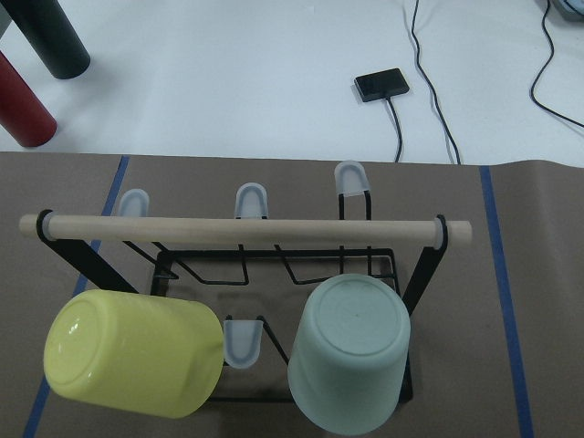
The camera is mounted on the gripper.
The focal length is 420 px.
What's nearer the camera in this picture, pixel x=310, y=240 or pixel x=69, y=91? Of the two, pixel x=310, y=240 and pixel x=69, y=91, the one nearest the camera is pixel x=310, y=240.
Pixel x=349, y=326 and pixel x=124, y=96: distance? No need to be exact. The direct distance between pixel x=349, y=326 and pixel x=124, y=96 works out to 608 millimeters.
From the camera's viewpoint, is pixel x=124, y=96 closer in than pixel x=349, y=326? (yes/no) no
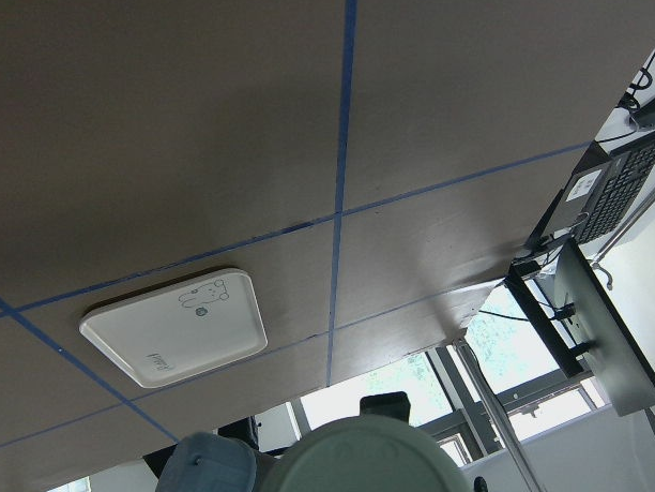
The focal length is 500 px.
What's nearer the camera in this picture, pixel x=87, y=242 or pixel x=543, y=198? Of the two, pixel x=87, y=242 and pixel x=543, y=198, the one nearest the camera is pixel x=87, y=242.
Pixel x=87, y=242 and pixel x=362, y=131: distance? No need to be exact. The direct distance between pixel x=87, y=242 and pixel x=362, y=131 works out to 307 millimeters.
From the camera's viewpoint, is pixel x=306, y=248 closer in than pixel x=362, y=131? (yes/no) no
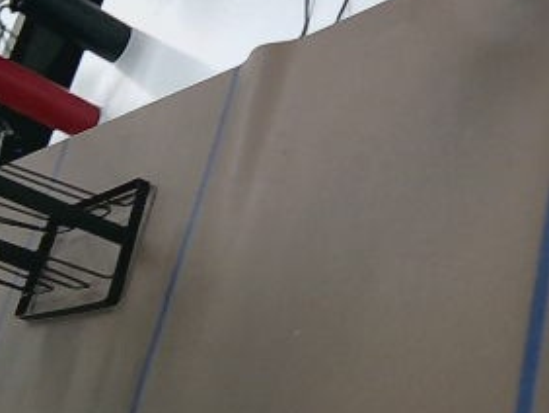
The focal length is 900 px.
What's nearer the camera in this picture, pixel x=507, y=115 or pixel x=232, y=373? Of the two, pixel x=507, y=115 and pixel x=232, y=373, the one nearest the camera is pixel x=507, y=115.
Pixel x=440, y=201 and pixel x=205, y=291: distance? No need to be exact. The direct distance between pixel x=440, y=201 and pixel x=205, y=291 works out to 217 millimeters.
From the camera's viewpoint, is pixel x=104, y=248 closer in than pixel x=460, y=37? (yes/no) no
